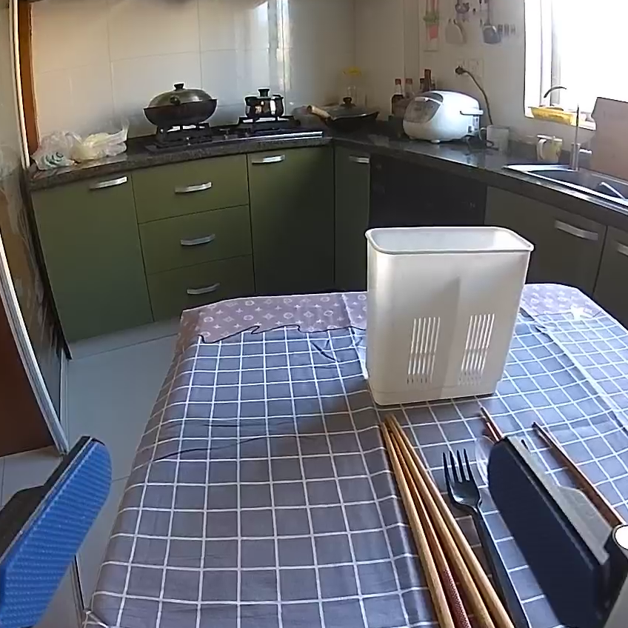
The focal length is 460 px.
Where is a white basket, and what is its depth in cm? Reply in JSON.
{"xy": [443, 289], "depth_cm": 36.8}
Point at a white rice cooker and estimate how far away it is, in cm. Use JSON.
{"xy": [435, 115], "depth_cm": 160.8}
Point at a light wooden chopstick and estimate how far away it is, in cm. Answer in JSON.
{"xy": [476, 587], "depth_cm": 24.8}
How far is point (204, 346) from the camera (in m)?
0.537
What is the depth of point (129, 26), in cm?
175.4
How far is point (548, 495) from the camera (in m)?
0.079
